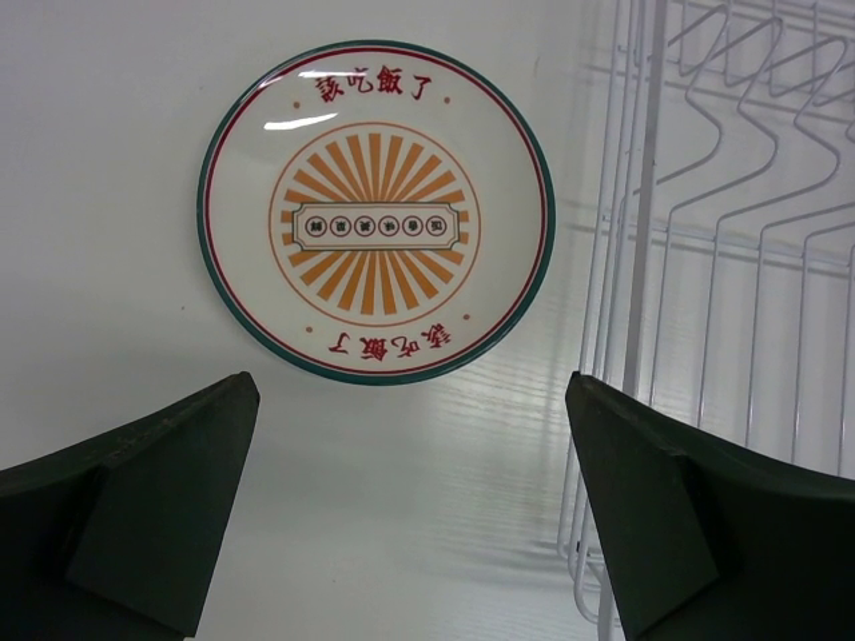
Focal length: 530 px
How far sideways must you move the gripper to be aligned with the plate near (378, 200)? Answer in cm.
=> left 2.4 cm
Distance from the jaw tips to the plate near (378, 200) along the approach axis? Answer in cm.
=> 17.1 cm
